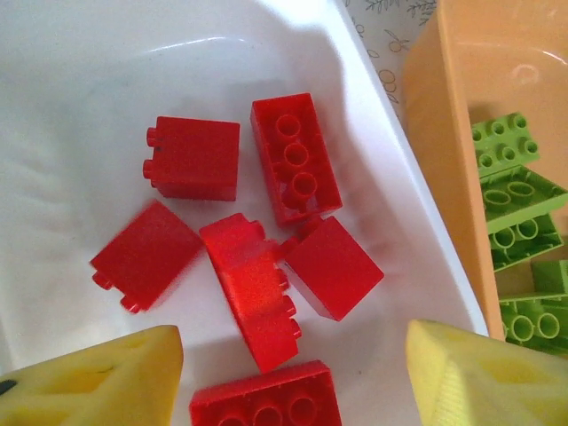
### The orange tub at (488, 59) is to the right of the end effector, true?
Yes

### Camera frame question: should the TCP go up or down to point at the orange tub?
Up

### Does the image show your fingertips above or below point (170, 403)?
Above

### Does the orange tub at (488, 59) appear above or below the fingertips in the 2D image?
Above

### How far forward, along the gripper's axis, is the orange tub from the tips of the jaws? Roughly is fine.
About 19 cm

